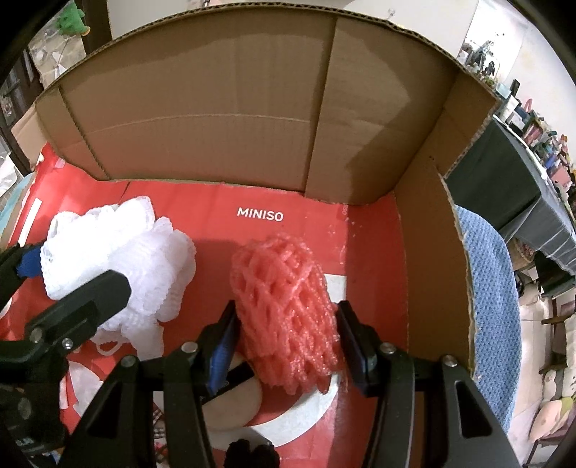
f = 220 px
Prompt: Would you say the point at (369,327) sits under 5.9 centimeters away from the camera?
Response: No.

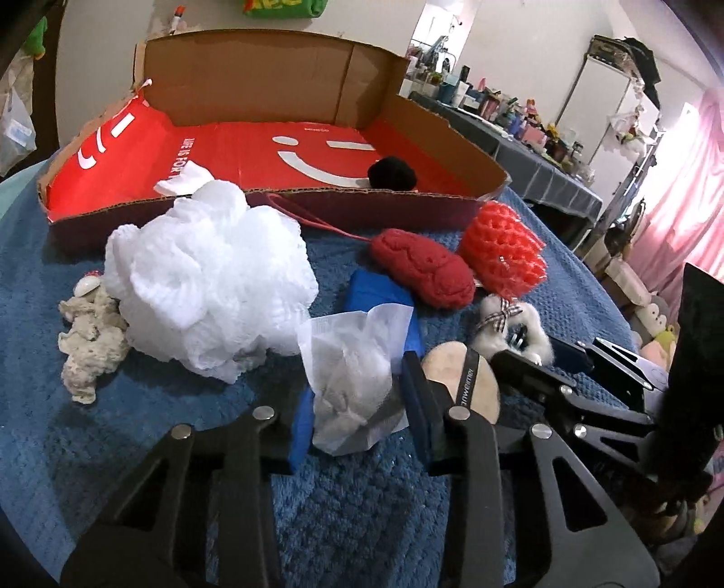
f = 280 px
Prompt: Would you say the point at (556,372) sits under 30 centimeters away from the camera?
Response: Yes.

